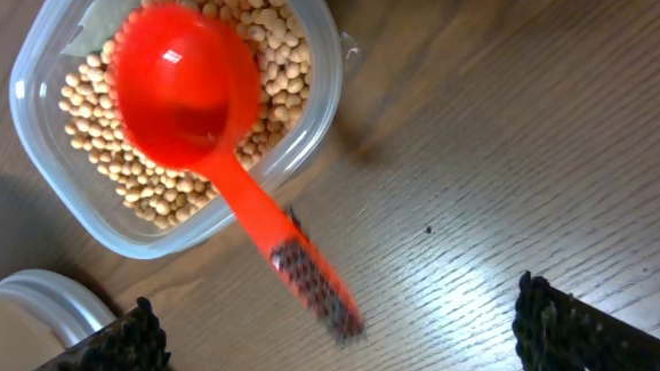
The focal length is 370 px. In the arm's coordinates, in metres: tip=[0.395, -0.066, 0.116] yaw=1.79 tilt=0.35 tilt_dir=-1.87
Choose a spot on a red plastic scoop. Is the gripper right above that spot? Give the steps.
Red plastic scoop: at (186, 74)
Where the gripper would land: (395, 201)
Error right in the picture ≈ -0.083 m
Error up in the picture ≈ 0.067 m
Picture right, in the arm's axes = (cos(yaw), sin(yaw)) = (cos(1.79), sin(1.79)) = (-0.217, 0.976)
Picture up, in the arm's axes = (-sin(yaw), cos(yaw)) = (-0.976, -0.217)
Move = error right × picture right + error up × picture up = -0.083 × (-0.217, 0.976) + 0.067 × (-0.976, -0.217) = (-0.047, -0.096) m
Goal = tip + move = (0.395, -0.066) + (-0.047, -0.096) = (0.348, -0.162) m
Distance to move = √((-0.047)² + (-0.096)²) = 0.107 m
Lined up (within 0.02 m)? 0.107 ≥ 0.02, so no
